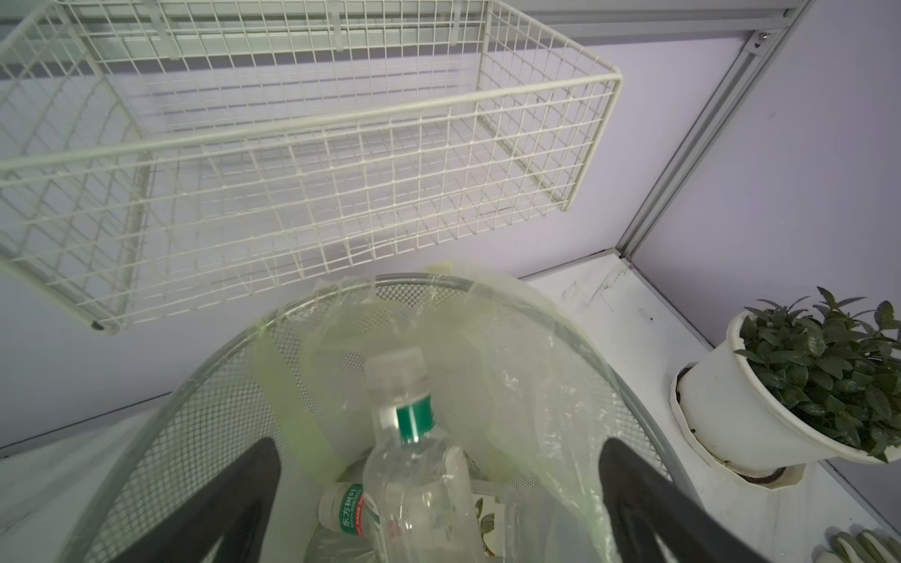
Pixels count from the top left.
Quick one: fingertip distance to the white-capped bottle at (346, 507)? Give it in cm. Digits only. 29.8
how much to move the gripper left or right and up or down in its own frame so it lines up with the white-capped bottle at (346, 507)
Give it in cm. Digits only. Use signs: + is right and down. (-9.4, 25.2)
